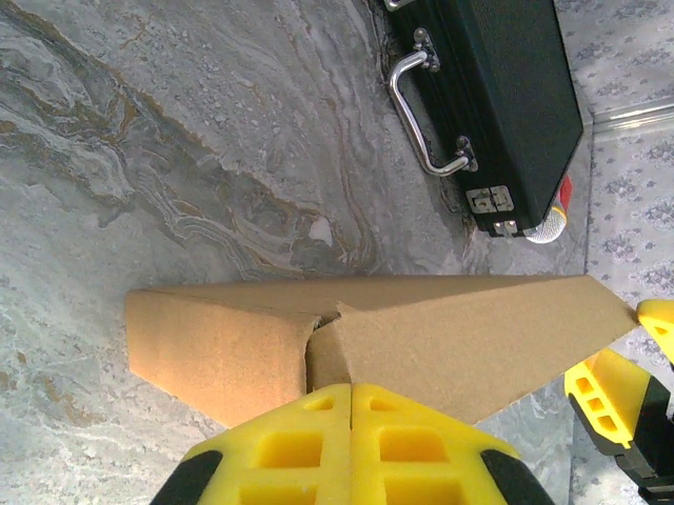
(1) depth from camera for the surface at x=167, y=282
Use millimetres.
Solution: 209 millimetres
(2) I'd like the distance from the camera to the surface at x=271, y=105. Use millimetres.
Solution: 255 millimetres
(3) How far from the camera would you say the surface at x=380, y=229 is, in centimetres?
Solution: 32.6 centimetres
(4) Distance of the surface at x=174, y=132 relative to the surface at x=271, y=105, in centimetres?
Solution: 6.7 centimetres
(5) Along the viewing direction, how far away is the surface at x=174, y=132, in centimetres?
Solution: 21.2 centimetres
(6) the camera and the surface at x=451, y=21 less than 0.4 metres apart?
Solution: yes
